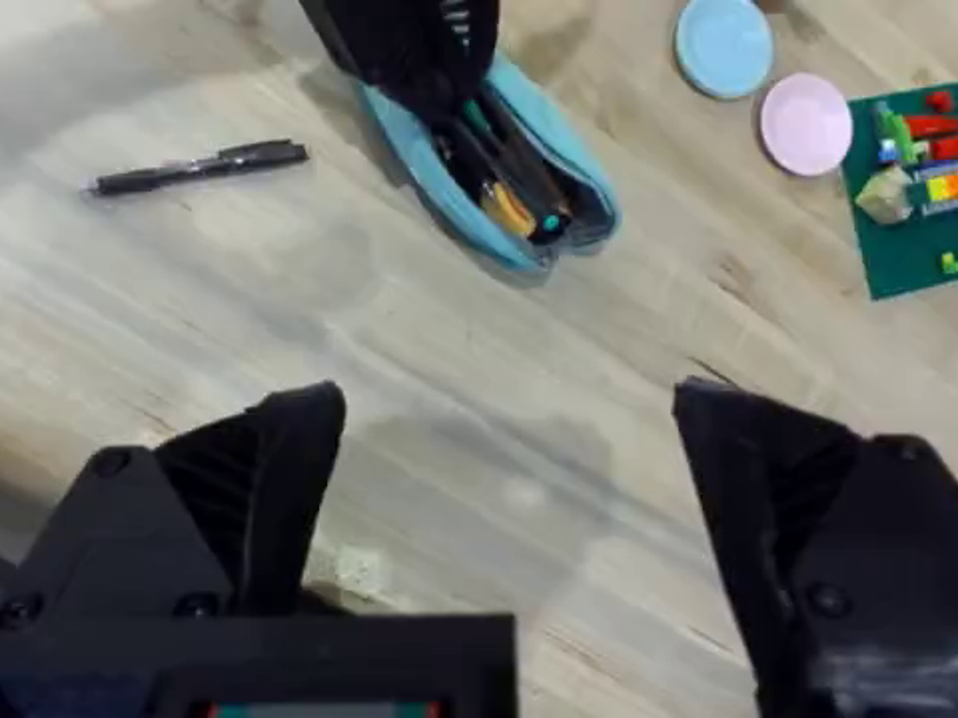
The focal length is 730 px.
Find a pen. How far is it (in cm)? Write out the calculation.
Pixel: (262, 156)
Opposite edges: (90, 190), (304, 147)
Size in pixels = sqrt((304 - 90)**2 + (190 - 147)**2) = 218 px
Physical size ~ 13.3 cm
Distance = focal length * physical size / size in pixels = 730 * 13.3 / 218 = 44.5 cm
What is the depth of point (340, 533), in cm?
48.7
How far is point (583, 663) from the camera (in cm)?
52.2
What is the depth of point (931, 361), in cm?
59.5
